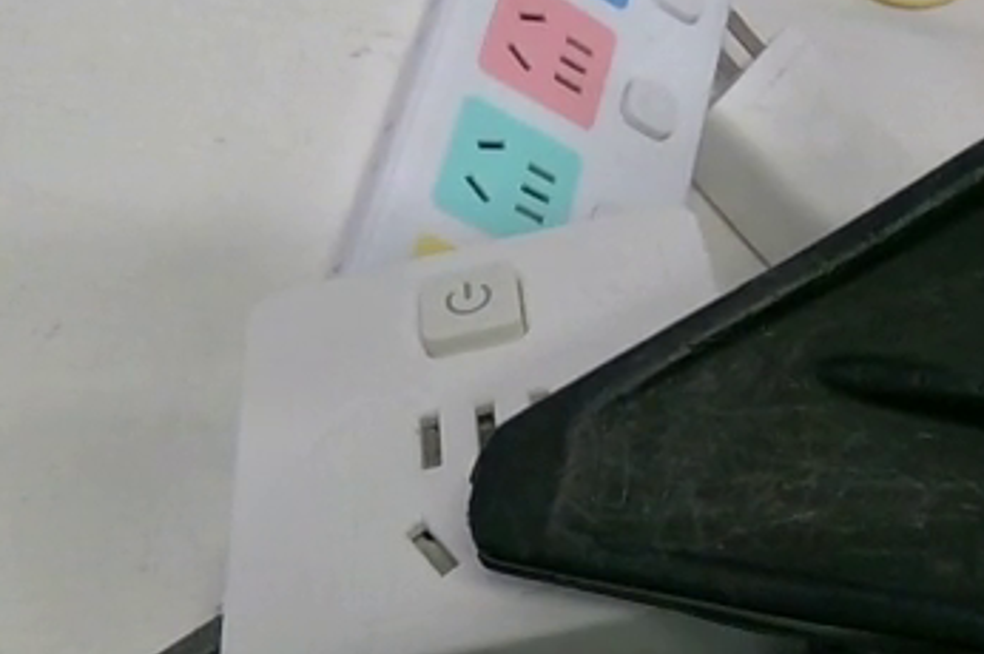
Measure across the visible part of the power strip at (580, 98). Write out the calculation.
Actual span ≈ 7.9 cm
Edges: (420, 38), (697, 142)
Span in pixels = √((697 − 420)² + (142 − 38)²) = 296 px
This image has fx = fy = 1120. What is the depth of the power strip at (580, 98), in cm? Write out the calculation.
Distance = focal length × actual span ÷ span in pixels = 1120 × 7.9 ÷ 296 = 29.9 cm
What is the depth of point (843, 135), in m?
0.335
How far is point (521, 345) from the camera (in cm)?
12.7
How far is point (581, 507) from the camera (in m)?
0.100
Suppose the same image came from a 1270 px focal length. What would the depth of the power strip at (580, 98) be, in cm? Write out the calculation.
Distance = focal length × actual span ÷ span in pixels = 1270 × 7.9 ÷ 296 = 33.9 cm
